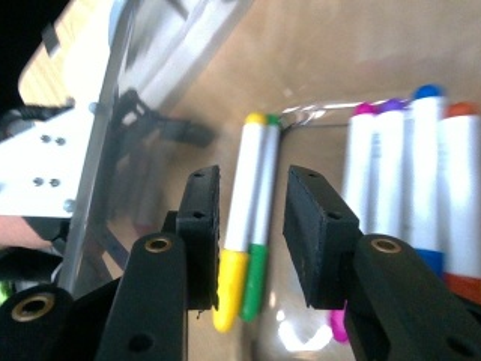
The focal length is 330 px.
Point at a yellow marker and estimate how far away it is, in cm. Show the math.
Location: (235, 257)
Edges: (222, 332), (258, 113)
Span in the image = sqrt((258 - 222)^2 + (332 - 113)^2) = 222 px
True span ≈ 13.4 cm
Distance = focal length * true span / span in the image = 330 * 13.4 / 222 = 19.9 cm
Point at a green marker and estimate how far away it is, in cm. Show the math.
Location: (253, 294)
Edges: (250, 321), (274, 116)
Span in the image = sqrt((274 - 250)^2 + (321 - 116)^2) = 206 px
True span ≈ 13.2 cm
Distance = focal length * true span / span in the image = 330 * 13.2 / 206 = 21.1 cm
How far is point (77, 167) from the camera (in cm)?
16.2
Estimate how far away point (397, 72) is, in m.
0.206
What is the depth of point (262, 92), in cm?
25.1
